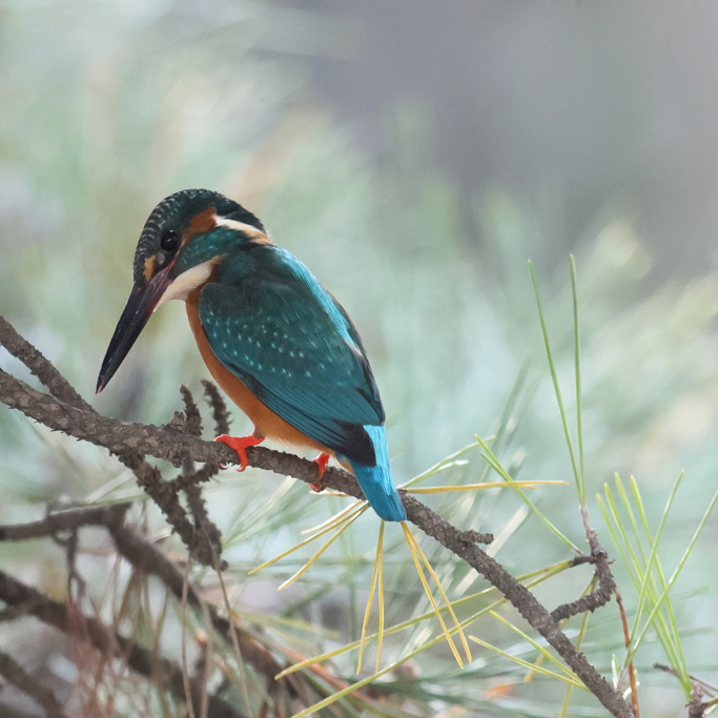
The real-world distance between the yellow pine needle at column 428, row 616 and the bird at column 262, row 339 is approximately 135 millimeters.
Of the yellow pine needle at column 428, row 616 and the bird, the camera is closer to the yellow pine needle.
In this photo, of the spot at pixel column 307, row 399 and the spot at pixel column 682, row 431, the more distant one is the spot at pixel column 682, row 431.
The segment joining the spot at pixel column 234, row 252 and the spot at pixel column 682, row 431 has a length of 309 millimeters.
